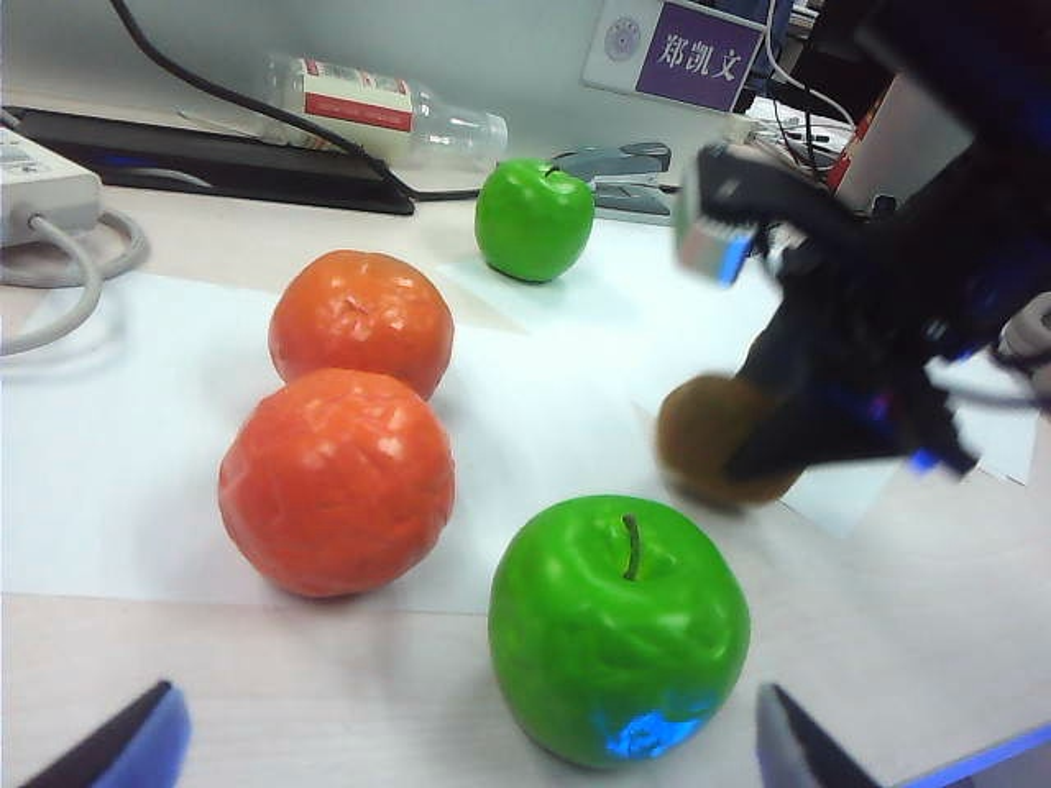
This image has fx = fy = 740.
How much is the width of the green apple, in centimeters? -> around 7.9cm
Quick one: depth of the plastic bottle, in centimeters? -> around 58.3cm
